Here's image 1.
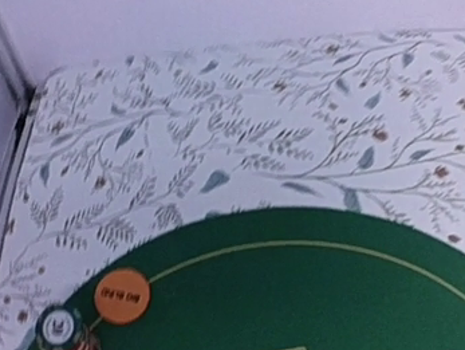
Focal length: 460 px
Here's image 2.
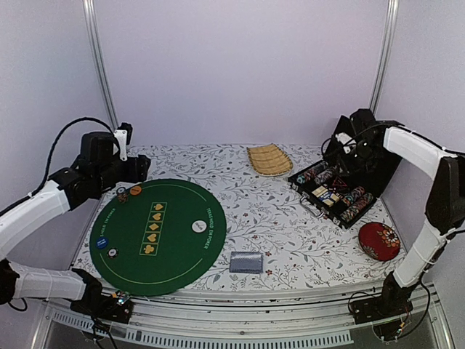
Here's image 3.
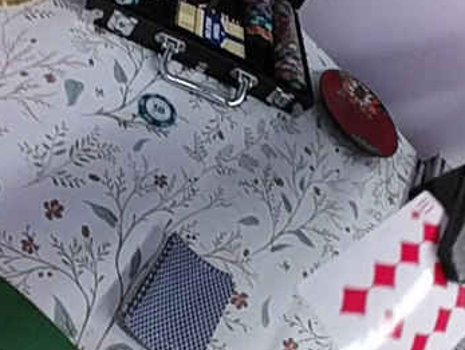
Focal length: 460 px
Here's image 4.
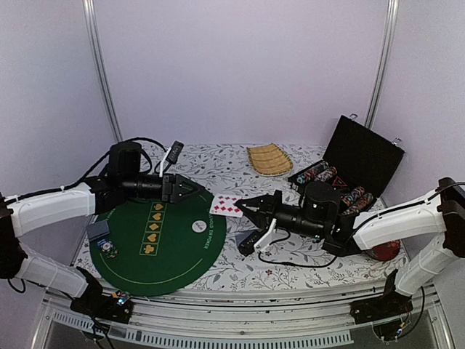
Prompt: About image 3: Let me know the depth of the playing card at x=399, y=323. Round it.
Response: 14 cm

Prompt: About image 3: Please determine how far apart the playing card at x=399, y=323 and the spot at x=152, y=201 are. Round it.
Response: 27 cm

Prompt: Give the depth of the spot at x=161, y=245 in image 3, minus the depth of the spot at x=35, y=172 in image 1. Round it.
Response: -10 cm

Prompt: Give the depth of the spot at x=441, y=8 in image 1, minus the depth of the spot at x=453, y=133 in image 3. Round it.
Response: -21 cm

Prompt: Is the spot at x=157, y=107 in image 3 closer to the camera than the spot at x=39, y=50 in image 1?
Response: yep

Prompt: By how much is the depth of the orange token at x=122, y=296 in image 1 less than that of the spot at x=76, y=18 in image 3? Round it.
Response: 7 cm

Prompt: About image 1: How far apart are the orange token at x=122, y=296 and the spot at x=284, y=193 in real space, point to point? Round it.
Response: 17 cm

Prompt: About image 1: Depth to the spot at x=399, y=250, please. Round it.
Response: 37 cm

